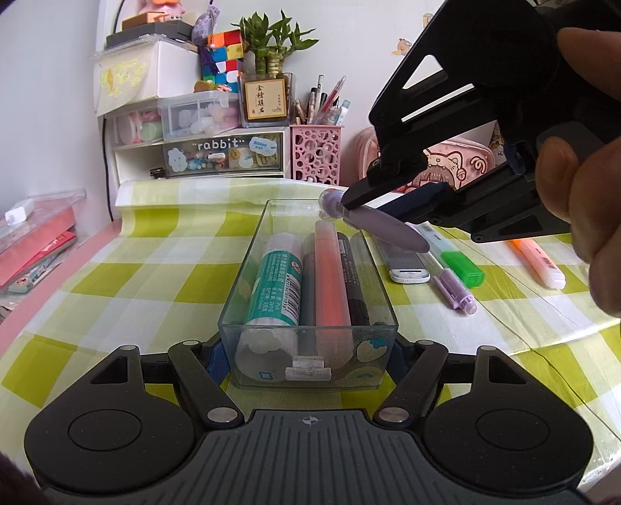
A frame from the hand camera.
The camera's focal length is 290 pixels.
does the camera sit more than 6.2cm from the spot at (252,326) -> yes
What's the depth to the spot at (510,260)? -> approximately 24.4cm
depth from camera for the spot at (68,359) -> approximately 12.8cm
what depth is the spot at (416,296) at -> approximately 19.7cm
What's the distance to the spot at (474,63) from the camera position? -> approximately 7.0cm
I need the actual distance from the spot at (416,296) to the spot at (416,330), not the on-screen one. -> approximately 3.6cm
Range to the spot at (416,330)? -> approximately 16.6cm
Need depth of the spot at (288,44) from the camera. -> approximately 33.7cm
